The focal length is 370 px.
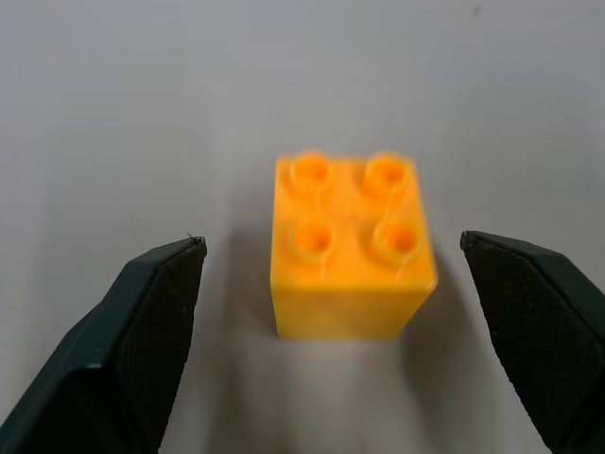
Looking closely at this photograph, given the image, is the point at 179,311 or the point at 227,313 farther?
the point at 227,313

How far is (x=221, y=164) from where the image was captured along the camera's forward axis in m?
0.13

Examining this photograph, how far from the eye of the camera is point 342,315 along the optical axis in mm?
85

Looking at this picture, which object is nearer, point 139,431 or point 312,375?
point 139,431

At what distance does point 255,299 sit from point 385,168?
0.161 ft

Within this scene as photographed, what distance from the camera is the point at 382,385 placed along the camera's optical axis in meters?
0.09

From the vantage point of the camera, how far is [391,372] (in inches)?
3.70

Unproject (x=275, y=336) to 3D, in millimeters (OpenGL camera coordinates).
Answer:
(-7, -29, -98)

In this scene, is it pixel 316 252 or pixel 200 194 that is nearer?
pixel 316 252

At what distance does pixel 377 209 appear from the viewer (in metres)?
0.08

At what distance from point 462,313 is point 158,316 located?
78 millimetres

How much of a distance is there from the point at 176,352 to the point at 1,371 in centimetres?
5.1

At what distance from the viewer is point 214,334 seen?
0.319 ft

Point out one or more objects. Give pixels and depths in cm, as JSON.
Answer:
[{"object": "cube", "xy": [353, 248], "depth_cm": 7.7}]

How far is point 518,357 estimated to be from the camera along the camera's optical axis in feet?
0.25

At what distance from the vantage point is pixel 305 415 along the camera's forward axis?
0.289ft

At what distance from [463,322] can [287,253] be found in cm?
5.6

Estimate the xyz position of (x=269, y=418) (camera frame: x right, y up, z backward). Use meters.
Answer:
(-0.008, -0.045, -0.087)
